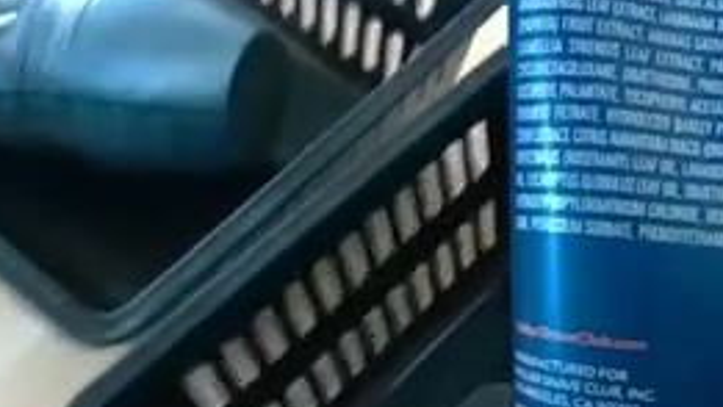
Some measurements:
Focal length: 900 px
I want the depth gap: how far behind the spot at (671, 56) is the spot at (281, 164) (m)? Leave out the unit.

0.144

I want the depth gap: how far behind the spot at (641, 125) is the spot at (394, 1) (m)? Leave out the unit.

0.134

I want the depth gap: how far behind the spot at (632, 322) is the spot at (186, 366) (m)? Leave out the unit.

0.068

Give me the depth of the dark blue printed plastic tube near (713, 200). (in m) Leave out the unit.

0.083

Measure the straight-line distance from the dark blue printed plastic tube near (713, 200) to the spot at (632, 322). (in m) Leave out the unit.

0.014

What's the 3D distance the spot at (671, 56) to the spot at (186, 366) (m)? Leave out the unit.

0.099

